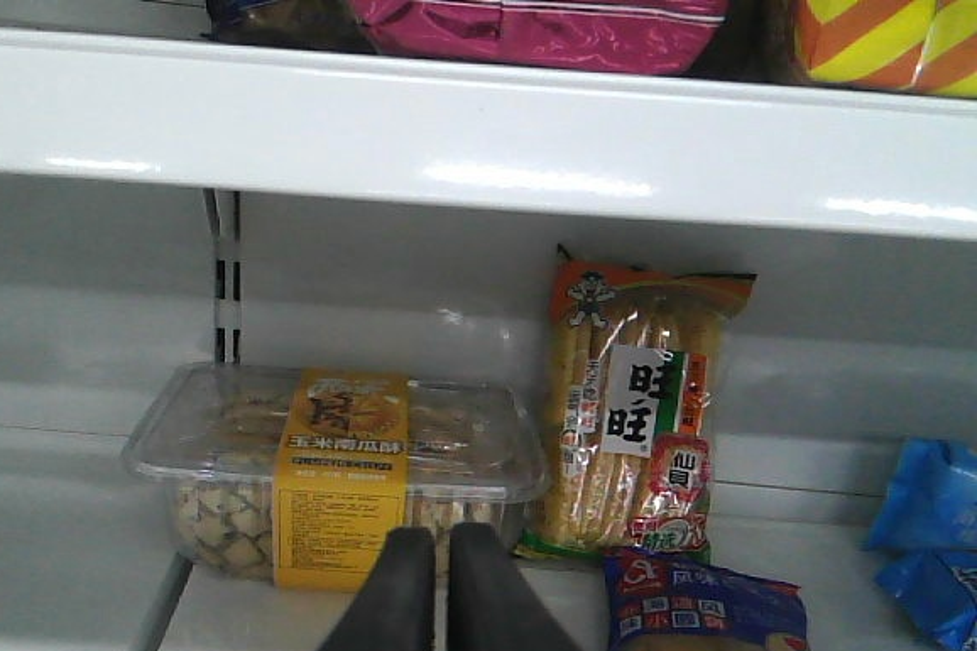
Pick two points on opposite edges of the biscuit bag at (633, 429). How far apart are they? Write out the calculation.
Physical size ≈ 18.0 cm
Endpoints: (619, 544), (654, 271)
Size in pixels = √((654 − 619)² + (544 − 271)²) = 275 px
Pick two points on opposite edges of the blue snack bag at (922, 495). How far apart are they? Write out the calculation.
Physical size ≈ 7.1 cm
Endpoints: (922, 440), (922, 548)
Size in pixels = 548 − 440 = 108 px
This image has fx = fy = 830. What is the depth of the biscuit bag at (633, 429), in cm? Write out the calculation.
Depth = focal length × physical size ÷ size in pixels = 830 × 18.0 ÷ 275 = 54.3 cm
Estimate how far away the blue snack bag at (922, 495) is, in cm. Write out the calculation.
Depth = focal length × physical size ÷ size in pixels = 830 × 7.1 ÷ 108 = 54.6 cm
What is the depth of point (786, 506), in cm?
63.6
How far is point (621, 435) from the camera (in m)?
0.54
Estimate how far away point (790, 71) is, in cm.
25.7
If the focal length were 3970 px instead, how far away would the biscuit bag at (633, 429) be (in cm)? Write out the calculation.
Depth = focal length × physical size ÷ size in pixels = 3970 × 18.0 ÷ 275 = 259.9 cm
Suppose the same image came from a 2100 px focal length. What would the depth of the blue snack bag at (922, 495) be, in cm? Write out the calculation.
Depth = focal length × physical size ÷ size in pixels = 2100 × 7.1 ÷ 108 = 138.1 cm
